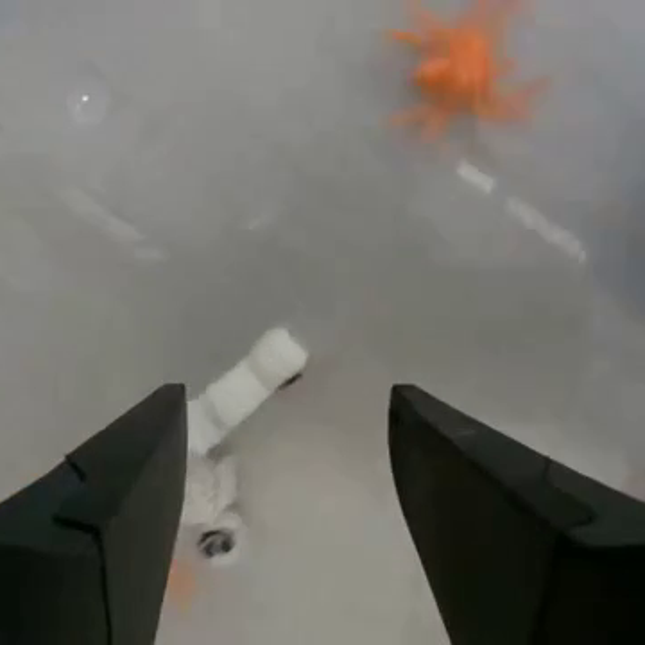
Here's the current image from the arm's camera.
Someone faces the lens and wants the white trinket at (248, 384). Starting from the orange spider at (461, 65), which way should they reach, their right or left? right
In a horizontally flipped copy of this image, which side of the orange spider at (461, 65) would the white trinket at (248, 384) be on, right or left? right
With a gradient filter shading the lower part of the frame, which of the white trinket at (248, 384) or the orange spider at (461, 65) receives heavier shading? the white trinket
